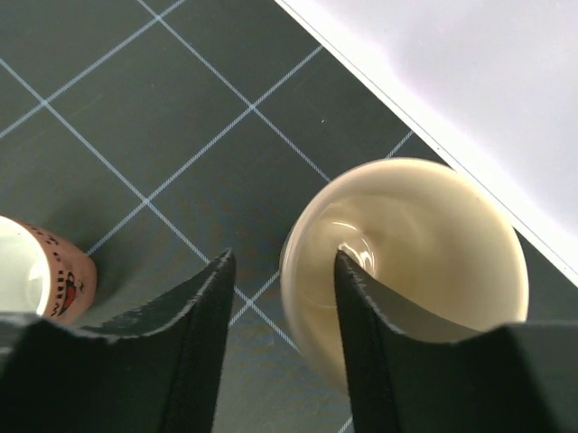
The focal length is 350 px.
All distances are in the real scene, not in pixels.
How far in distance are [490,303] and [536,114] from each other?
15.2 cm

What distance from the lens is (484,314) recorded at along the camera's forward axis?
0.14m

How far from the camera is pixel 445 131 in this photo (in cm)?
29.1

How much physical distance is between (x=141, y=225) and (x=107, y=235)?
0.077ft

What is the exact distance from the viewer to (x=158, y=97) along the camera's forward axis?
0.27 meters

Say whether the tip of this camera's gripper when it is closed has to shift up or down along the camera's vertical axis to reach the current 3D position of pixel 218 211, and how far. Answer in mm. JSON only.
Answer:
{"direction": "up", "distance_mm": 21}

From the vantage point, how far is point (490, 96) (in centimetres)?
24.0

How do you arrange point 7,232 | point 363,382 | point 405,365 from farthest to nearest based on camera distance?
point 7,232 > point 363,382 > point 405,365

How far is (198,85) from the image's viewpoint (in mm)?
276

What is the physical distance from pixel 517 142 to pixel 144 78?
281 millimetres

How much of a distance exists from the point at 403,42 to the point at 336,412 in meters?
0.27

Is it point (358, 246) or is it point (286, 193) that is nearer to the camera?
point (358, 246)

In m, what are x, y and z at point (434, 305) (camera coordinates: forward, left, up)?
(0.169, -0.070, -0.043)

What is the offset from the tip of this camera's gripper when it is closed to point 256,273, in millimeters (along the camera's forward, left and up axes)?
(109, 22, -24)

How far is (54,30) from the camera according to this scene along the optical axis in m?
0.27

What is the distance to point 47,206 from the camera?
245mm

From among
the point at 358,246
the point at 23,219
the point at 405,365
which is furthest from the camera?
the point at 23,219

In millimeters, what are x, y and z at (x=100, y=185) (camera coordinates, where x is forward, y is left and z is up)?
(252, 136, 22)

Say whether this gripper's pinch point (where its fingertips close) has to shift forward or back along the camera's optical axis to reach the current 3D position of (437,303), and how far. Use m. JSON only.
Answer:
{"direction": "forward", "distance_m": 0.019}

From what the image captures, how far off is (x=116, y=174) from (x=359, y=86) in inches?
8.07

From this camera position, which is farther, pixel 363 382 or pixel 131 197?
pixel 131 197

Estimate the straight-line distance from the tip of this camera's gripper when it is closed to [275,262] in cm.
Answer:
11.4

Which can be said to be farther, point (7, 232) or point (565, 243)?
point (565, 243)

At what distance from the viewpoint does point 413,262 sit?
18.6cm

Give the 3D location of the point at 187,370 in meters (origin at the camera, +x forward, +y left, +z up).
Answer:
(0.082, 0.024, -0.036)

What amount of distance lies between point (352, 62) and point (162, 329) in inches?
11.28

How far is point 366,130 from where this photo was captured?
291mm
